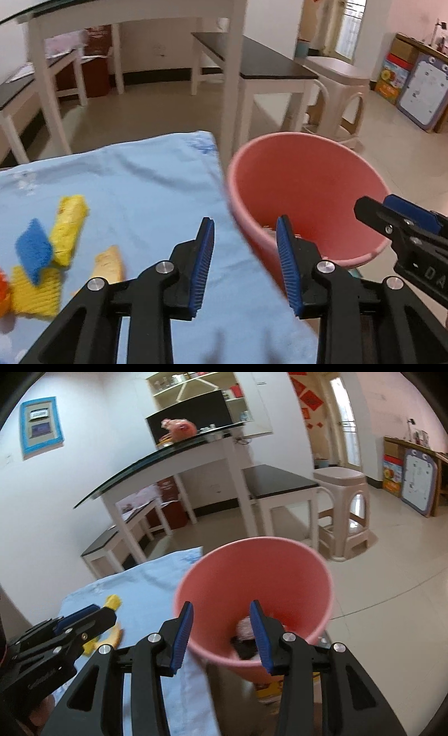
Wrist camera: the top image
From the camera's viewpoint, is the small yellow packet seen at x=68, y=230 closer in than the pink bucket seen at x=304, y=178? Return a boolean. True
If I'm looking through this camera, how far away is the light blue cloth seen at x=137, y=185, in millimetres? 298 millimetres.
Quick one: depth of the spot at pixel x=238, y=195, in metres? 0.246 metres.
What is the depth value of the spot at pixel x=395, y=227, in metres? 0.110 metres.
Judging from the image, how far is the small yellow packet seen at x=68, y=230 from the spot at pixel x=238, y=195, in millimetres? 199 millimetres.
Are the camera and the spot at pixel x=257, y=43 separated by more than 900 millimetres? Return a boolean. True
